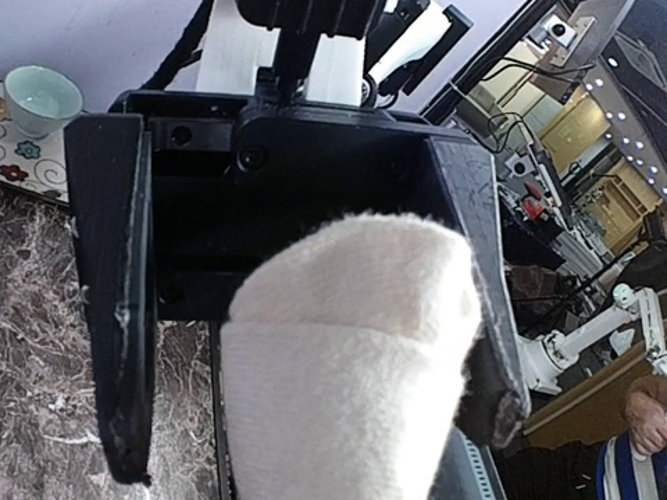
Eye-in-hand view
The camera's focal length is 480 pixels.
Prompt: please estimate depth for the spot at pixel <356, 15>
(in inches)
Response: I'd estimate 4.3 inches.

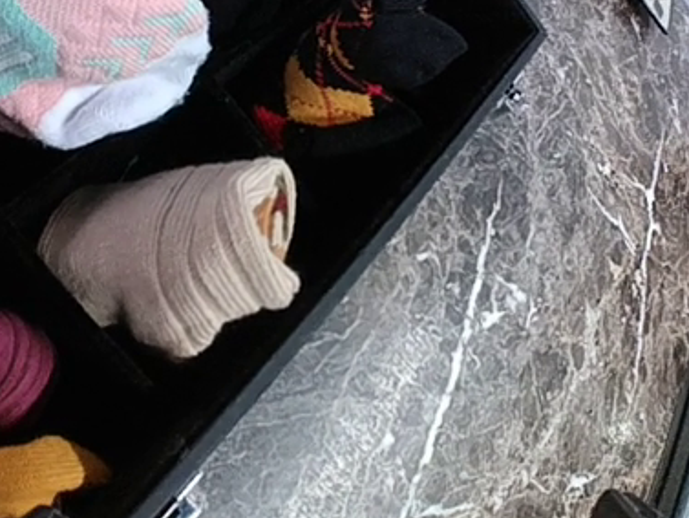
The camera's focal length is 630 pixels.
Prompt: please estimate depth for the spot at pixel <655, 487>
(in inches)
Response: I'd estimate 15.7 inches.

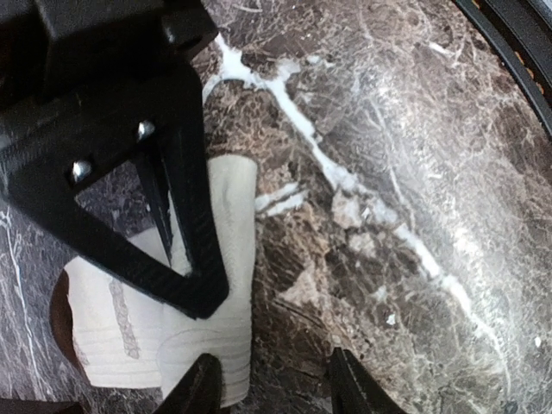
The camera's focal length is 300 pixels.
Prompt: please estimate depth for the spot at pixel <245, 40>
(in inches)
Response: I'd estimate 5.0 inches.

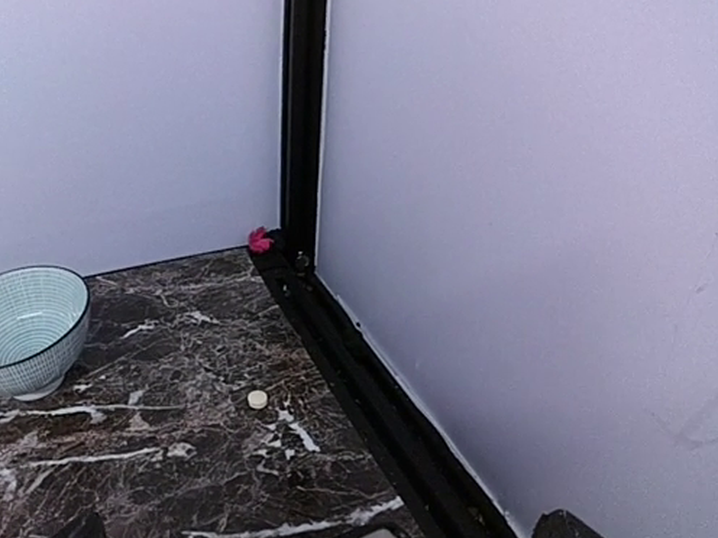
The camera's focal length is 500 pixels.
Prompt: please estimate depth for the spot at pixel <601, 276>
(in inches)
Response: I'd estimate 8.3 inches.

